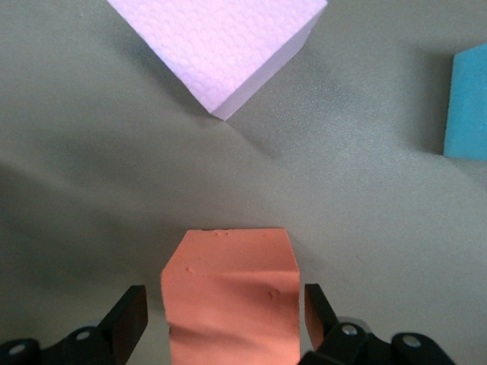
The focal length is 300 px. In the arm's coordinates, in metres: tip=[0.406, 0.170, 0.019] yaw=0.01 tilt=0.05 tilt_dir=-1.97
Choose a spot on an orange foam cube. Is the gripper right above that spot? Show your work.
Orange foam cube: at (228, 280)
Where the gripper would land: (225, 290)
Gap right in the image ~ 0.004 m
Gap up in the image ~ 0.026 m
Image right, in the arm's axes = (cos(yaw), sin(yaw)) = (cos(0.01), sin(0.01)) = (1.000, 0.010)
Image up, in the arm's axes = (-sin(yaw), cos(yaw)) = (-0.010, 1.000)
Move = gap right * image right + gap up * image up = 0.004 * (1.000, 0.010) + 0.026 * (-0.010, 1.000) = (0.004, 0.026) m
Goal = tip + move = (0.406, 0.170) + (0.004, 0.026) = (0.410, 0.196) m
Distance to move = sqrt(0.004**2 + 0.026**2) = 0.026 m
Lined up (within 0.02 m)? 0.026 >= 0.02, so no
